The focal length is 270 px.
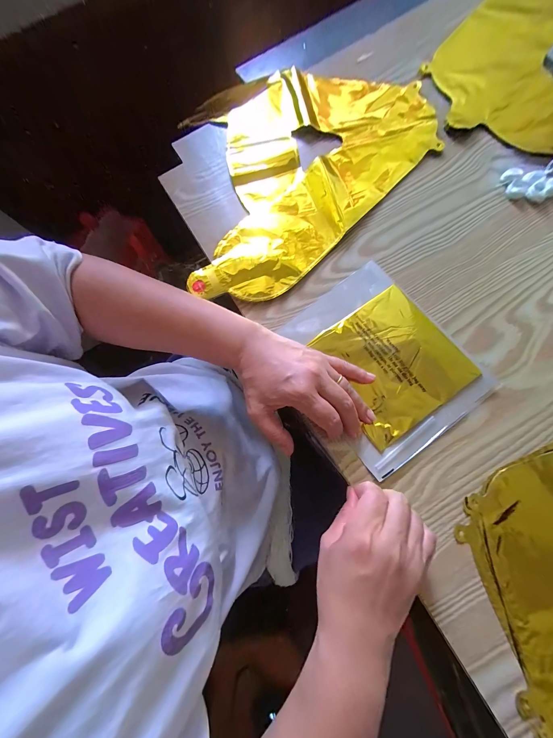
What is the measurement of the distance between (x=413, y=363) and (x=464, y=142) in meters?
0.332

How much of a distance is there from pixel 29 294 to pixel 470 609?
0.459 m

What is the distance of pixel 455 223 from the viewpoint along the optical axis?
338mm

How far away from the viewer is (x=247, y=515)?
34.0cm

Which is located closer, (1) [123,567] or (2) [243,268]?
(1) [123,567]

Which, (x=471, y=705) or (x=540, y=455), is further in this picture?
(x=471, y=705)

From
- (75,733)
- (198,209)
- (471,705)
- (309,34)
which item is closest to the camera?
(75,733)

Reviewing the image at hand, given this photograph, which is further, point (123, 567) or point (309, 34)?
point (309, 34)

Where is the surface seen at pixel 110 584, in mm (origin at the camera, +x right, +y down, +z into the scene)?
(-98, 127, 157)

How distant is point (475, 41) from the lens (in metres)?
0.408

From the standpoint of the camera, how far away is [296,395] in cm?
23.5

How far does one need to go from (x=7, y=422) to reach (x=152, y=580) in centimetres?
12.9

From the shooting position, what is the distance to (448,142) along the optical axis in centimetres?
36.6

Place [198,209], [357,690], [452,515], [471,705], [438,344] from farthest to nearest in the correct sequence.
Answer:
1. [471,705]
2. [198,209]
3. [438,344]
4. [452,515]
5. [357,690]

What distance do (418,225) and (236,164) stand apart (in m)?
0.262

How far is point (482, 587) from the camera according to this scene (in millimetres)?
246

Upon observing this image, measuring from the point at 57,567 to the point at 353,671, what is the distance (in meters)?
0.202

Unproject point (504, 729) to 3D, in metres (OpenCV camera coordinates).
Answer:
(0.191, 0.302, 0.223)

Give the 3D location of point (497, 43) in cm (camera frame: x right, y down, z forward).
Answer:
(33.9, -49.7, 40.6)

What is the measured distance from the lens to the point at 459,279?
318 millimetres

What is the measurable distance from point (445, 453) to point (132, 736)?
0.304 m

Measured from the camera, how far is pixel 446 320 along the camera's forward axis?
0.308 meters

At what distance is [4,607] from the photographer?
0.400 ft
